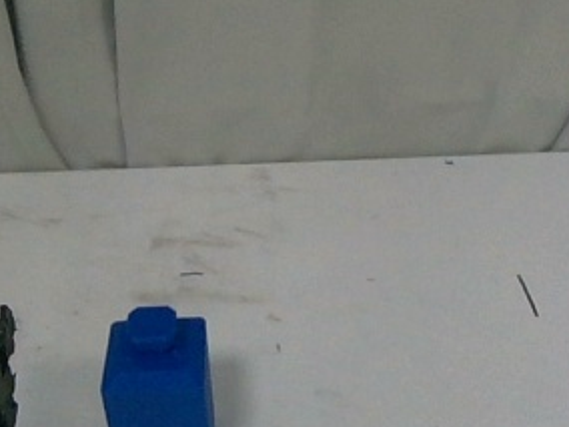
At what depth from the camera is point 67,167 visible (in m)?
0.609

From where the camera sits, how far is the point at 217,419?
422 mm

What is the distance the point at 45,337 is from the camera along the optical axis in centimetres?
47.0

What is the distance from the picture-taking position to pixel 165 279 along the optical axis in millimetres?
513

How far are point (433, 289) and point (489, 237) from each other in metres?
0.070

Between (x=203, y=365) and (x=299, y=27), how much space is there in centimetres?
27.2

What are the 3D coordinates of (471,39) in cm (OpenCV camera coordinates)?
(13.2, -12.3, 56.3)

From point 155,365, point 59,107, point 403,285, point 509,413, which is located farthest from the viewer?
point 59,107

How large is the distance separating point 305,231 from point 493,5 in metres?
0.202

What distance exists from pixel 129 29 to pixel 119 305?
0.595 ft

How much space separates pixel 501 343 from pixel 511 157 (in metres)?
0.211

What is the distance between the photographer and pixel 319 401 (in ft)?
1.421

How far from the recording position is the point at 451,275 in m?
0.520

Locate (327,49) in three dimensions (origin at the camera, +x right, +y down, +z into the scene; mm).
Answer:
(30, -115, 554)

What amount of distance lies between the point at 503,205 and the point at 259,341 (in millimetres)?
221

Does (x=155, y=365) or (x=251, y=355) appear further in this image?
(x=251, y=355)

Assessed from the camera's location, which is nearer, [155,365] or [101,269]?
[155,365]

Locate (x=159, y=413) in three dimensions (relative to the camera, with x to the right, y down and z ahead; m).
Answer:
(-0.055, 0.088, 0.355)

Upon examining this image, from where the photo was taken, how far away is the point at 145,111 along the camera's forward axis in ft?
1.878

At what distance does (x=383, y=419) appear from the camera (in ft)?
1.390

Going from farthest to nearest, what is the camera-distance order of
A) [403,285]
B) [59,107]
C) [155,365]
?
[59,107] → [403,285] → [155,365]

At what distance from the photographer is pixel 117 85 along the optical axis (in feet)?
1.819

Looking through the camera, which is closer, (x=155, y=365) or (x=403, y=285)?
(x=155, y=365)
